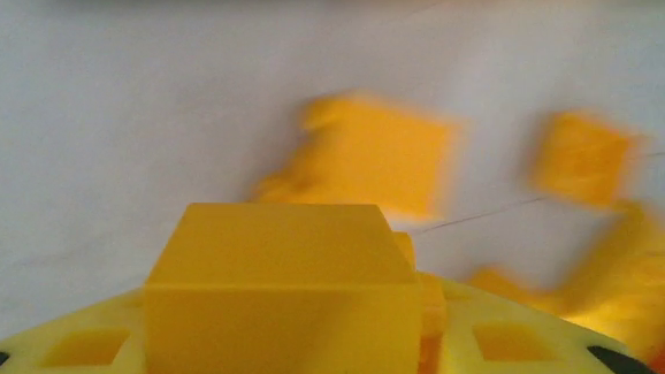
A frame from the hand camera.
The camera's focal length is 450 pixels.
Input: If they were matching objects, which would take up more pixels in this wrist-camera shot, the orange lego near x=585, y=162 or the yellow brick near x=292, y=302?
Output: The yellow brick.
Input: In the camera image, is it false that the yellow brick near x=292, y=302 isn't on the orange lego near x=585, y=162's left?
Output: Yes.
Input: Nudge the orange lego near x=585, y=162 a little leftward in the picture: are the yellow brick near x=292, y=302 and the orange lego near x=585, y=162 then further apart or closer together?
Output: Closer together.
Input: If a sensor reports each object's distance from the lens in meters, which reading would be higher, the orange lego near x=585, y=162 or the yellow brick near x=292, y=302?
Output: The orange lego.
